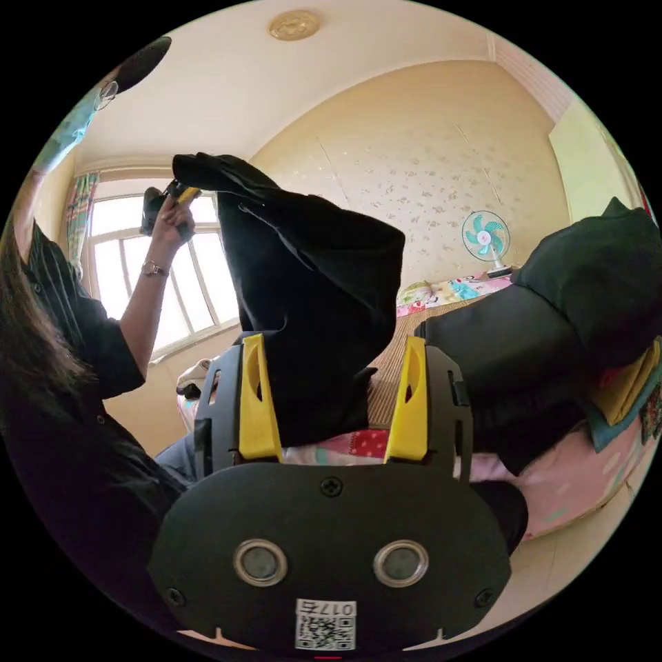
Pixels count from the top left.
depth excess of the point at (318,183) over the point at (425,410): 133 cm
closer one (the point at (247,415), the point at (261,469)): the point at (261,469)
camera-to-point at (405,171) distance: 112 cm
